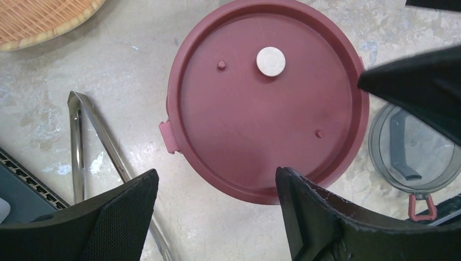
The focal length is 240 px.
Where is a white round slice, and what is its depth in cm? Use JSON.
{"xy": [271, 61], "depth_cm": 16.5}
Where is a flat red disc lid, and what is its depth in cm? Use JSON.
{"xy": [267, 108], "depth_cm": 17.2}
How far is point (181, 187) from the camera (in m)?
0.319
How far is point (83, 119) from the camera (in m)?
0.299
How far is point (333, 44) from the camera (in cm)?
17.8
